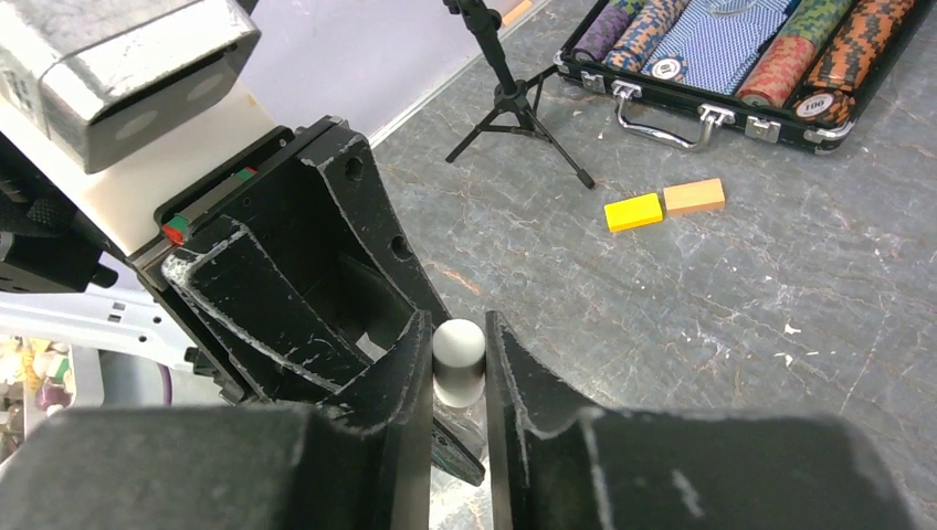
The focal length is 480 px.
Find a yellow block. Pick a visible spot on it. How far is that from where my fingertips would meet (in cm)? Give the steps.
Where the fingertips would meet: pixel (461, 320), depth ≈ 15.0 cm
Yellow block: pixel (635, 212), depth ≈ 45.8 cm
Forward = object depth − fingertip depth = 45.8 − 15.0 = 30.8 cm
Right of the fingertips ≈ 16.5 cm
Down from the fingertips ≈ -6.9 cm
Distance = √(forward² + right² + down²) = √(30.8² + 16.5² + (-6.9)²) = 35.6 cm
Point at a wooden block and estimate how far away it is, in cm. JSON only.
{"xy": [694, 198], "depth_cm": 44.1}
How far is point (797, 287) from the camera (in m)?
0.388
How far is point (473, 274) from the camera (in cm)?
51.6
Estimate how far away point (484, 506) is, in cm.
41.4
